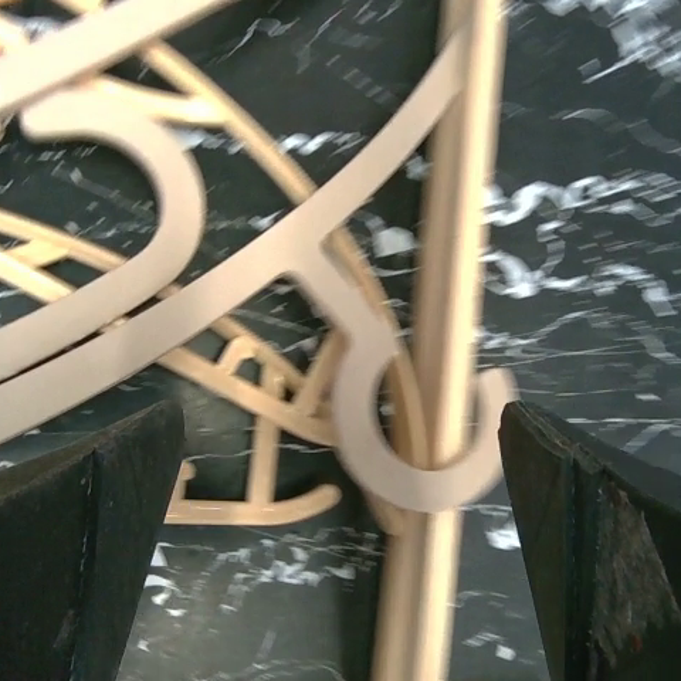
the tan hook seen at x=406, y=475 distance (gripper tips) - 7.4 centimetres
